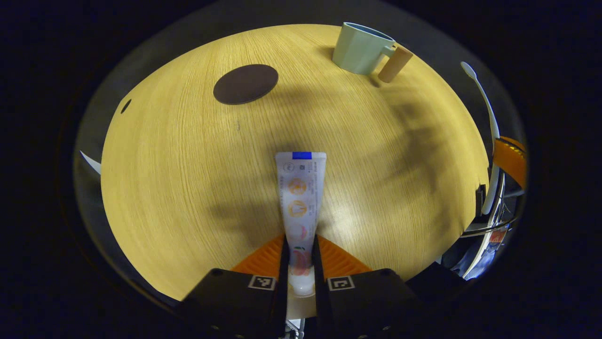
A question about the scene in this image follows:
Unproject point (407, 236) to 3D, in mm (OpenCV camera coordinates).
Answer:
(143, 97, 146)

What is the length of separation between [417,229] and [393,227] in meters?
0.049

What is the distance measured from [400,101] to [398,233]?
0.210m

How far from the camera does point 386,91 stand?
164mm

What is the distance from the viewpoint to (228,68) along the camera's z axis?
0.533 feet

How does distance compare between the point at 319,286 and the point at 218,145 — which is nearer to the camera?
the point at 319,286

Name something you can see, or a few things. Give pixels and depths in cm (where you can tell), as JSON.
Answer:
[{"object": "wooden desktop", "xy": [188, 179], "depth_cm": 14.6}, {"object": "toothbrush", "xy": [494, 122]}, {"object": "white toothpaste tube", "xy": [300, 188]}, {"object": "cup", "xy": [361, 48]}]

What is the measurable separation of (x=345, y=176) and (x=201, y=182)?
0.162 m

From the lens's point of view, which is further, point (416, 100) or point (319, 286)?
point (416, 100)

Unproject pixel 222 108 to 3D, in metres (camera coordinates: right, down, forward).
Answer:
(-0.099, -0.091, 0.155)

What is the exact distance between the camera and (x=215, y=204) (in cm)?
14.4

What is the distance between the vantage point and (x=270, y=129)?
0.154 metres

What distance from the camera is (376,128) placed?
6.19 inches

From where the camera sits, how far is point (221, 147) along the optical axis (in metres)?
0.151

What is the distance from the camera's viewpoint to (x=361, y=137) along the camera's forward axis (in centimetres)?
15.5

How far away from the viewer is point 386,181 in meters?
0.151
